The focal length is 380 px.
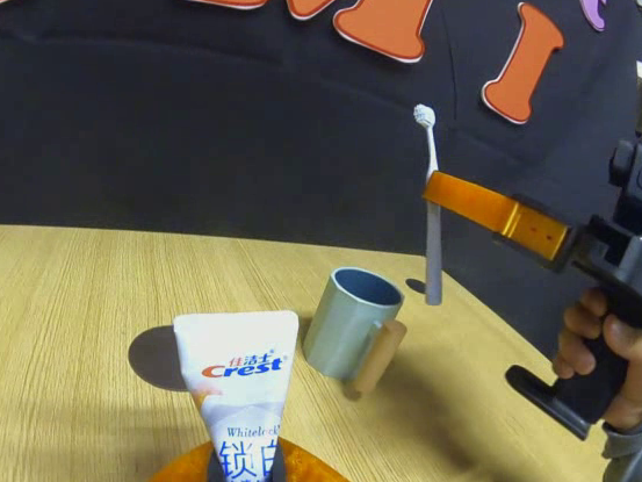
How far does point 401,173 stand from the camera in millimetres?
627

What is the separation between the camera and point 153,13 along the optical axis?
1.062 ft

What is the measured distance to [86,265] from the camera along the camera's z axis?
40.8cm

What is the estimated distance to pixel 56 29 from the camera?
0.28 meters

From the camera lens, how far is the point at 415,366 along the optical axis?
43.9 centimetres

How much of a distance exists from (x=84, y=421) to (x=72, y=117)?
15.37 inches

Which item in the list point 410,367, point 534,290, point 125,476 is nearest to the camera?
point 125,476

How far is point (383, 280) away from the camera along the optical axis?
41.4 centimetres

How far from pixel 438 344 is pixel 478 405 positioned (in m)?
0.13

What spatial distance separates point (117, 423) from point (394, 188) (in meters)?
0.57

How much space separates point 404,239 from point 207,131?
46.0 cm

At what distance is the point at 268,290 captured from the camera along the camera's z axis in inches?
19.68

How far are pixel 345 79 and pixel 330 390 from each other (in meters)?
0.45

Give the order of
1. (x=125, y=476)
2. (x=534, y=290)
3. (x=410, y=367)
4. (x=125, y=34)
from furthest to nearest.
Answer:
(x=534, y=290) → (x=410, y=367) → (x=125, y=34) → (x=125, y=476)

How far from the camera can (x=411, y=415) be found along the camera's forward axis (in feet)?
1.14

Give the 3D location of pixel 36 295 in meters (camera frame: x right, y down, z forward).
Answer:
(-0.315, 0.061, 0.322)

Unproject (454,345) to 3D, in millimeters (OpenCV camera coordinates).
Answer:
(211, 172, 526)

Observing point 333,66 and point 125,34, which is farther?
point 333,66

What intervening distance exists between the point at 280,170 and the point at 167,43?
26.3 centimetres

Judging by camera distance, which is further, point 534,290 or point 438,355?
point 534,290

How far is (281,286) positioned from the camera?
0.52 m

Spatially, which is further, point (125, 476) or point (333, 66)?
point (333, 66)

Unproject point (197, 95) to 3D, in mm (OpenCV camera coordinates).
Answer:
(-143, -213, 419)
